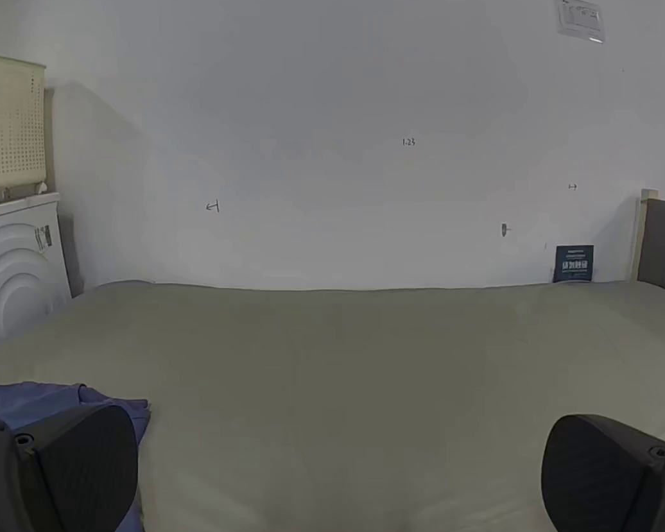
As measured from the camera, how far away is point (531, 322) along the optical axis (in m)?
0.835

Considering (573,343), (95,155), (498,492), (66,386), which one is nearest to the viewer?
(498,492)

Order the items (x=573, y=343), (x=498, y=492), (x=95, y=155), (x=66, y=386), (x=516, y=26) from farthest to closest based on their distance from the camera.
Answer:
(x=95, y=155), (x=516, y=26), (x=573, y=343), (x=66, y=386), (x=498, y=492)

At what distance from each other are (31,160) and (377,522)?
144.8 cm

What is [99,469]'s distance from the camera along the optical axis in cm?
6.7

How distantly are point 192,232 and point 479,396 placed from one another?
1009mm

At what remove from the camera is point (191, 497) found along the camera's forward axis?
38.2 cm

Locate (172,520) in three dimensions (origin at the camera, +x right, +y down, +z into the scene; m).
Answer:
(-0.191, 0.307, 0.342)

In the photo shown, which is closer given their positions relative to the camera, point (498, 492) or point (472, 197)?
point (498, 492)

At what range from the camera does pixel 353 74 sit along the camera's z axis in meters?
1.020

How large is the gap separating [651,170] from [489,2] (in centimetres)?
90.7

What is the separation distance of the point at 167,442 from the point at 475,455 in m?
0.447

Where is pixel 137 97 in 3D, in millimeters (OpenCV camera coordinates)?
(-685, -572, 1057)

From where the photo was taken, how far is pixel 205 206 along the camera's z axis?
3.791ft

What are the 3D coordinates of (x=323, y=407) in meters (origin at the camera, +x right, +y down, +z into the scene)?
(-0.016, 0.235, 0.577)

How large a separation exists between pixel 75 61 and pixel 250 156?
0.846 m

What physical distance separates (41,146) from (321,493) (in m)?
1.427

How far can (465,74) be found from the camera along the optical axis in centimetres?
100.0

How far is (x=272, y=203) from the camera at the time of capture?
3.752ft

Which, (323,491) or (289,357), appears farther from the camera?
(289,357)

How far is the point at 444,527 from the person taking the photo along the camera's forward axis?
33.7cm

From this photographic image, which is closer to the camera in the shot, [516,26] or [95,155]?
[516,26]

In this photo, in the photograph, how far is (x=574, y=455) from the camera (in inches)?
2.76
